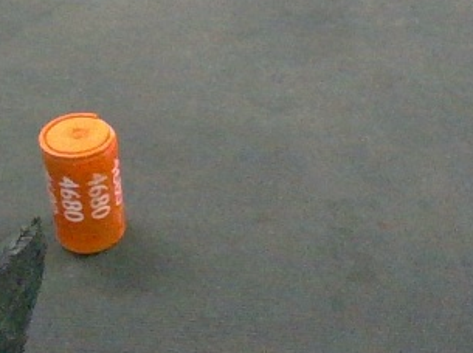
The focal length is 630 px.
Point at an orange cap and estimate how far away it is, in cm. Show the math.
Pixel: (84, 185)
Endpoints: (72, 114), (98, 251)
Apparent span = √((98 - 72)² + (251 - 114)²) = 139 px
Physical span ≈ 8.9 cm
Depth = focal length × physical span / apparent span = 630 × 8.9 / 139 = 40.3 cm
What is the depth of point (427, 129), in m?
0.539
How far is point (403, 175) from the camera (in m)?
0.481
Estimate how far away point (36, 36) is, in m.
0.686
